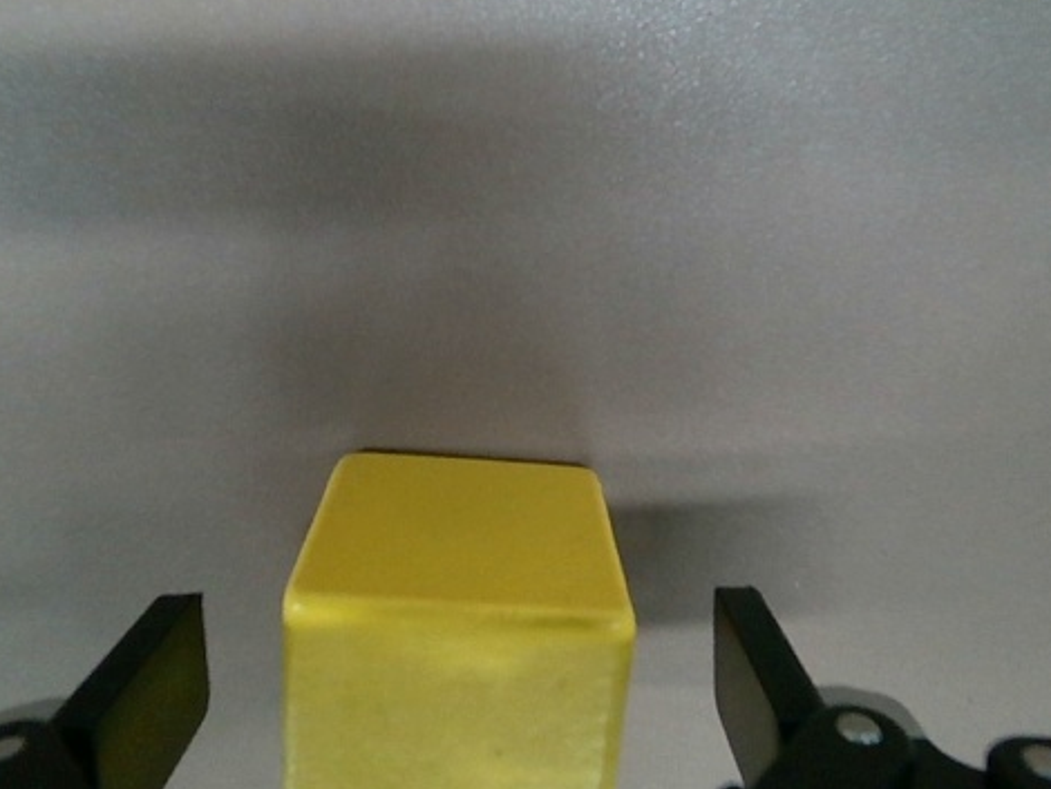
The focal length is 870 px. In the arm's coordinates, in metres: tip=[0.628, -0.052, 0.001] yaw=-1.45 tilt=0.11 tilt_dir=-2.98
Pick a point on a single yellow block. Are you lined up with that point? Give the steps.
Single yellow block: pixel (457, 647)
Going straight down, the gripper lands at: (460, 606)
Error right in the picture ≈ 0.003 m
Error up in the picture ≈ 0.021 m (measured parallel to the ground, though from here the point appears below the landing spot)
Picture right, in the arm's axes = (cos(yaw), sin(yaw)) = (cos(-1.45), sin(-1.45)) = (0.121, -0.993)
Picture up, in the arm's axes = (-sin(yaw), cos(yaw)) = (0.993, 0.121)
Move = error right × picture right + error up × picture up = 0.003 × (0.121, -0.993) + 0.021 × (0.993, 0.121) = (0.021, 0.000) m
Target = tip + move = (0.628, -0.052) + (0.021, 0.000) = (0.649, -0.052) m
Length of the move = √(0.021² + 0.000²) = 0.021 m
Lined up (within 0.02 m)? 0.021 ≥ 0.02, so no
